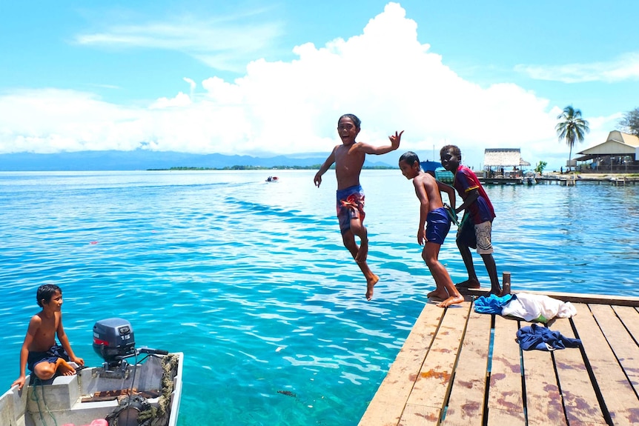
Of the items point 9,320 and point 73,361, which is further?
point 9,320

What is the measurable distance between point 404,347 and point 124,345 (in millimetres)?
3520

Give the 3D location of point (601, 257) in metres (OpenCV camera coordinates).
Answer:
(10.26, 1.62, 18.14)

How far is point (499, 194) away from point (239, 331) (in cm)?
5337

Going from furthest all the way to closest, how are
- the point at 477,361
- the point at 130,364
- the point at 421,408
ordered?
the point at 130,364 > the point at 477,361 > the point at 421,408

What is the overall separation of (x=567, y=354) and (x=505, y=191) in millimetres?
62000

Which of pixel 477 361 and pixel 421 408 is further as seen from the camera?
pixel 477 361

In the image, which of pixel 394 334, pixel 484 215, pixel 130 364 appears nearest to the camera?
pixel 130 364

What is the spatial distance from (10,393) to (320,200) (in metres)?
46.8

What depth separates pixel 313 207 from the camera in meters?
42.5

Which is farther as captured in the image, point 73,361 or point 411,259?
point 411,259

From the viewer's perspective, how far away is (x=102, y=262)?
17703 mm

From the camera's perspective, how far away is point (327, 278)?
14.8 meters

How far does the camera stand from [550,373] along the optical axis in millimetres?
5230

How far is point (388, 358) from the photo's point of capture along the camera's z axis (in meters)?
8.77

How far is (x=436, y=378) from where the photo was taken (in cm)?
511

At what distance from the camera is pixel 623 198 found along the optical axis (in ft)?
148

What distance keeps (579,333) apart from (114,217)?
31517mm

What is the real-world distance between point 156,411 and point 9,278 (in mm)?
12232

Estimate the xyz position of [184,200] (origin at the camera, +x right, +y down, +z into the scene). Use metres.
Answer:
(-13.46, -1.26, 49.91)

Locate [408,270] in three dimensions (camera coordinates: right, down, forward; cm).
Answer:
(277, 181, 1562)

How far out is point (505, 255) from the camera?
18.1m

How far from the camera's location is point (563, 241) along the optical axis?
22.1 m
